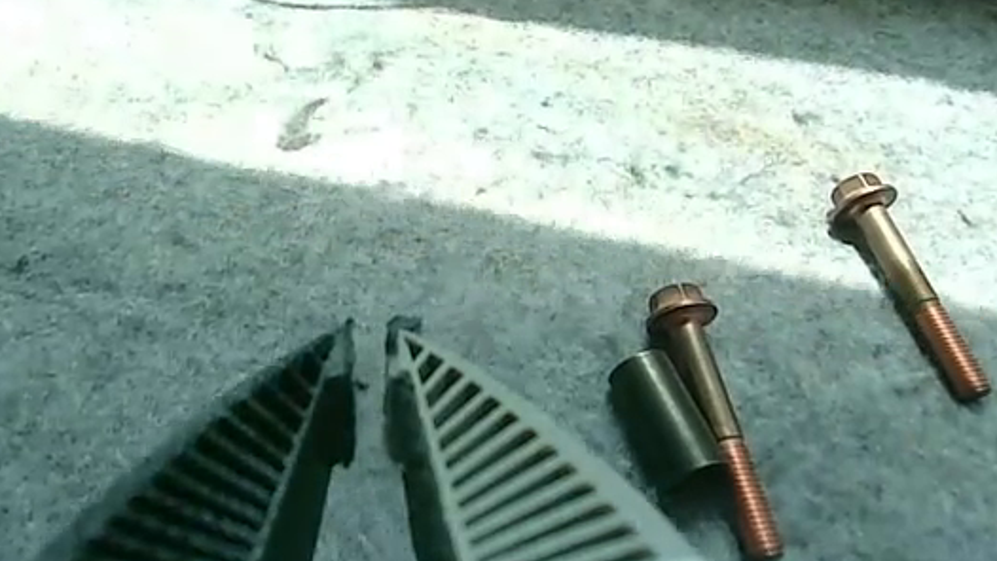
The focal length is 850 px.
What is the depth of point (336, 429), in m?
0.112
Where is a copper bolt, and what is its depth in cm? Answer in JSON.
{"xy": [861, 215], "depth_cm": 27.5}
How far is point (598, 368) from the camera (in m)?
0.245
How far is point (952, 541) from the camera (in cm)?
22.0
